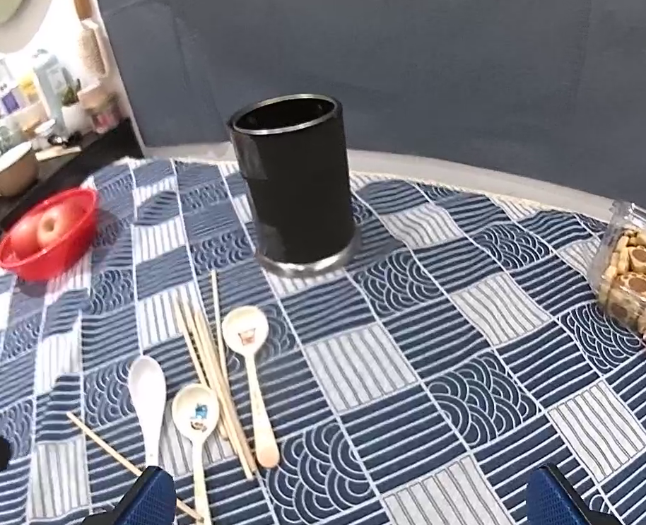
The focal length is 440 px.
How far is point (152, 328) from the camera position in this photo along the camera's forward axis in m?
0.426

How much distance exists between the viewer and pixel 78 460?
0.313m

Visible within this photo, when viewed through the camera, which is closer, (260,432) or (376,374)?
(260,432)

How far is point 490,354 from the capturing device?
347 millimetres

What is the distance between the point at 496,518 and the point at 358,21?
56.7cm

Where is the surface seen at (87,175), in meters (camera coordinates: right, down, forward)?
(-0.454, -0.188, 0.754)

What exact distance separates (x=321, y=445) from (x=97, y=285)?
346mm

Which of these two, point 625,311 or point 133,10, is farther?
point 133,10

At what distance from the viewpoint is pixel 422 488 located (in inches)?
10.53

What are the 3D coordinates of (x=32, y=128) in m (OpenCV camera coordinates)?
(-0.673, -0.350, 0.823)

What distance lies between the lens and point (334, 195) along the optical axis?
1.391 ft

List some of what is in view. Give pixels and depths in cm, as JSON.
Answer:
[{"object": "grey backdrop", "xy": [488, 55], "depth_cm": 46.6}, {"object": "blue patterned tablecloth", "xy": [418, 444], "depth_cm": 29.5}]

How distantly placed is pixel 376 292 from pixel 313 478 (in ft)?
0.627

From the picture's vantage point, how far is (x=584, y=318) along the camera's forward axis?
36.0cm

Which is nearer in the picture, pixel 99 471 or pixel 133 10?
pixel 99 471

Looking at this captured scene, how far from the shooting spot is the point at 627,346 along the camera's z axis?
0.331m

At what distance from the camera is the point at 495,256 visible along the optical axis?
1.441 ft

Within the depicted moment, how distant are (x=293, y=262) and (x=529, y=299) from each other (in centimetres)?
24.1
